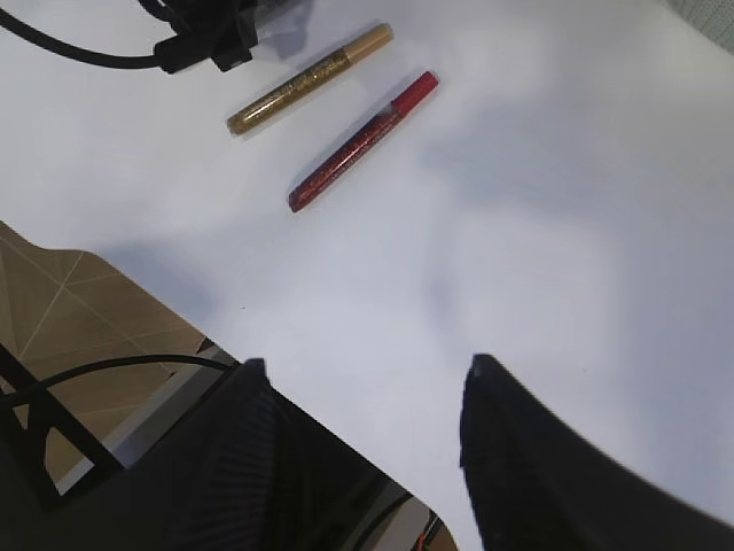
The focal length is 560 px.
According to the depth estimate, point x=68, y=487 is 59.9 cm from the camera.
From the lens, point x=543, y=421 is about 9.0 cm away.
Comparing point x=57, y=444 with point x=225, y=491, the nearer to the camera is point x=225, y=491.
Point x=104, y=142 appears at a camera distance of 43.8 cm.
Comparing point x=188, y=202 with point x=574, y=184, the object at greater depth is point x=188, y=202.
